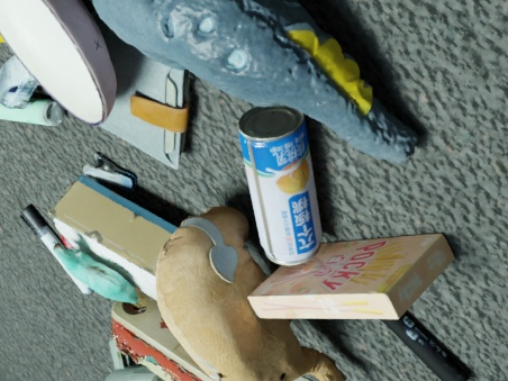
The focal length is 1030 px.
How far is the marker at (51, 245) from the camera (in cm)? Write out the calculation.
Edges: (24, 207), (91, 291)
True span across the line of sight ≈ 13.0 cm
Span in the image = sqrt((91 - 24)^2 + (291 - 207)^2) = 107 px
Depth = focal length * true span / span in the image = 1030 * 13.0 / 107 = 125.1 cm
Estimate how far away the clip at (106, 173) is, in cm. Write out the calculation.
Edges: (83, 165), (136, 186)
True span across the line of sight ≈ 5.8 cm
Span in the image = sqrt((136 - 83)^2 + (186 - 165)^2) = 57 px
Depth = focal length * true span / span in the image = 1030 * 5.8 / 57 = 104.8 cm
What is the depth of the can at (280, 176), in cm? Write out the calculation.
Edges: (268, 107), (293, 266)
True span across the line of sight ≈ 13.3 cm
Span in the image = sqrt((293 - 268)^2 + (266 - 107)^2) = 161 px
Depth = focal length * true span / span in the image = 1030 * 13.3 / 161 = 85.1 cm
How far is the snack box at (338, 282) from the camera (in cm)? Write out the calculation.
Edges: (253, 291), (440, 274)
True span across the line of sight ≈ 15.4 cm
Span in the image = sqrt((440 - 253)^2 + (291 - 274)^2) = 188 px
Depth = focal length * true span / span in the image = 1030 * 15.4 / 188 = 84.4 cm
